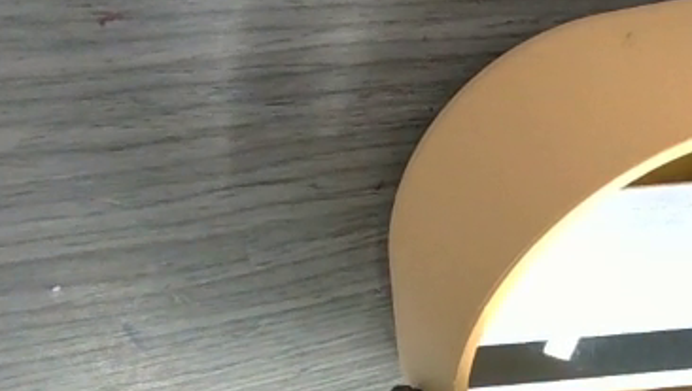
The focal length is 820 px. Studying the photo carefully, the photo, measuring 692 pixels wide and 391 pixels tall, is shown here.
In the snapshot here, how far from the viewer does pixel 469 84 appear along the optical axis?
0.13 meters

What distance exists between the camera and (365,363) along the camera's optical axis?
0.17 metres

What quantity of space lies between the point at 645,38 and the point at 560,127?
20 millimetres

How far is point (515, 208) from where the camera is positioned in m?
0.11

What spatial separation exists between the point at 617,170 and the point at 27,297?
89 millimetres

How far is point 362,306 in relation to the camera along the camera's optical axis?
15.8 cm

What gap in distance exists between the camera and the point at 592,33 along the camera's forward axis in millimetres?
120

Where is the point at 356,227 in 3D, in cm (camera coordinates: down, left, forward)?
(0.6, -0.2, 14.6)

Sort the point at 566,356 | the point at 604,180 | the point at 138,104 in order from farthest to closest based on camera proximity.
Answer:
the point at 566,356
the point at 138,104
the point at 604,180

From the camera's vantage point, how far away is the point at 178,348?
5.77 inches

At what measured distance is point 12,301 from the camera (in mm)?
128

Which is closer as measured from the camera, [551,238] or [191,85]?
[551,238]

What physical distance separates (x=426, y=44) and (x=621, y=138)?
0.04 meters

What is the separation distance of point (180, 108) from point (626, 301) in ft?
0.26

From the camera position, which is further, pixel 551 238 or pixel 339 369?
pixel 339 369

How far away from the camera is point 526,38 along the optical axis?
0.14 m

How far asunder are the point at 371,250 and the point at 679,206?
0.06 metres

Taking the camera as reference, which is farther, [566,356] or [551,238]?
[566,356]

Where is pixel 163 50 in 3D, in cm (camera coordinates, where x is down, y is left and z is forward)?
(-1.9, 2.4, 11.5)

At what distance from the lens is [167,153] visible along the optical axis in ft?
0.41

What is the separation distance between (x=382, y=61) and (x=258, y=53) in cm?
2.0

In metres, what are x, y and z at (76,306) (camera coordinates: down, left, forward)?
(0.018, 0.042, 0.133)

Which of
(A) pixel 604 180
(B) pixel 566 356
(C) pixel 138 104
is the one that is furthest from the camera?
(B) pixel 566 356
